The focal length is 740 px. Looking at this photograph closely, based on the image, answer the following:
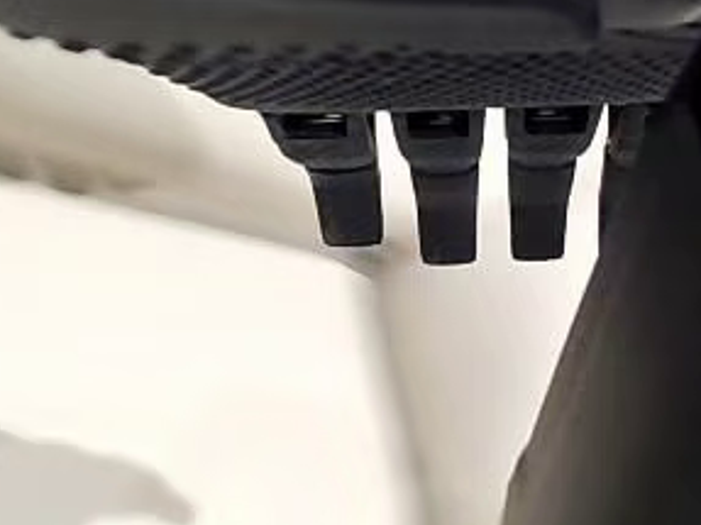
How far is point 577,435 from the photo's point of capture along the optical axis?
0.271 ft

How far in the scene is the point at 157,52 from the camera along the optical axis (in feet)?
0.252

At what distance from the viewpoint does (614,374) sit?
0.076 m

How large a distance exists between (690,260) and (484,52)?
3.1 cm

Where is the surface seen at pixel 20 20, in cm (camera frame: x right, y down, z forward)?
(-2.8, -2.2, 7.1)

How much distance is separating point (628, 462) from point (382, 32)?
5.0 cm

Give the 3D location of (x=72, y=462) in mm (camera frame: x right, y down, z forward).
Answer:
(-109, 80, 344)

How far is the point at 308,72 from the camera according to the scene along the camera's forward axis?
88mm

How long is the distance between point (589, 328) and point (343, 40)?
1.65 inches

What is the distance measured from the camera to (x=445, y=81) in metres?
0.088

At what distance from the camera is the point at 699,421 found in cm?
6.5

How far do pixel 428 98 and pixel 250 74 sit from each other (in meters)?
0.022

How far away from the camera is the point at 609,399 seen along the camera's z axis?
77 millimetres

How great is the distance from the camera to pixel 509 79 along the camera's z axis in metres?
0.086

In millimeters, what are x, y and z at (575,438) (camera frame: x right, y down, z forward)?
(25, 20, 83)

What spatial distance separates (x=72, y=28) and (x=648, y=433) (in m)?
0.066

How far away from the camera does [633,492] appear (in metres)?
0.074
